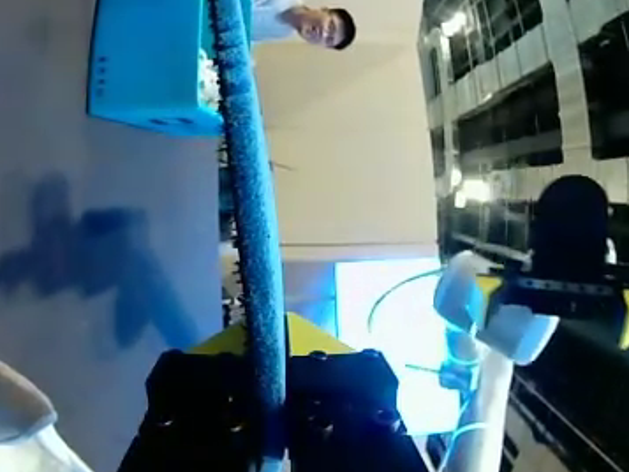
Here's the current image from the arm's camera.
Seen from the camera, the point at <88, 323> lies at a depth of 15 inches.
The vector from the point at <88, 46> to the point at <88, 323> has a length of 13 inches.
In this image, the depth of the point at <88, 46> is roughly 13 inches.
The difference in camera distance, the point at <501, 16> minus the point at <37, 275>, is 164 inches.
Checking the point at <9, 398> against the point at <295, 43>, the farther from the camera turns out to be the point at <295, 43>.
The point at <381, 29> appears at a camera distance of 95 inches.
